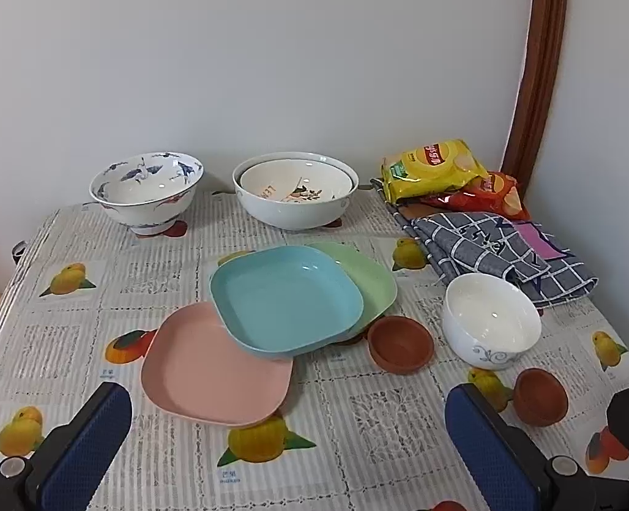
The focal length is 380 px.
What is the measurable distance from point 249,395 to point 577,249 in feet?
2.32

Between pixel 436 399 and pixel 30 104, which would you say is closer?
pixel 436 399

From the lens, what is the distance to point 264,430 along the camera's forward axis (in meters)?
0.32

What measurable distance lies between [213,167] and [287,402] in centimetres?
46.5

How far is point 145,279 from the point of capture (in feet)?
1.52

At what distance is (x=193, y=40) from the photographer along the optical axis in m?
0.52

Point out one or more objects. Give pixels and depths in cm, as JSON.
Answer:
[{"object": "tablecloth", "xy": [295, 472], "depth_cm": 28.5}]

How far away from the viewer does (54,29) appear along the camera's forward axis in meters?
0.43

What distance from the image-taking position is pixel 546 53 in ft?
2.01

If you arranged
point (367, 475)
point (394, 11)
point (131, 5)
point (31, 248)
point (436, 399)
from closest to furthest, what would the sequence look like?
point (367, 475)
point (436, 399)
point (131, 5)
point (31, 248)
point (394, 11)

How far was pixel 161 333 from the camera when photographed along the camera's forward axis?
364mm

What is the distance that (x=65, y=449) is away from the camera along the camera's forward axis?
0.212ft

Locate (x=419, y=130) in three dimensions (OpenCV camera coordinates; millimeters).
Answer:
(213, -254, 714)

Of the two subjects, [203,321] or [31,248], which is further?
[31,248]

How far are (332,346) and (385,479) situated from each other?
0.16m

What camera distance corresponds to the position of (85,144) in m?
0.56

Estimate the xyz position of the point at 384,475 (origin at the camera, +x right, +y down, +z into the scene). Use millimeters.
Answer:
(65, 191, 288)

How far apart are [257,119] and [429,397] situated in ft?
1.70
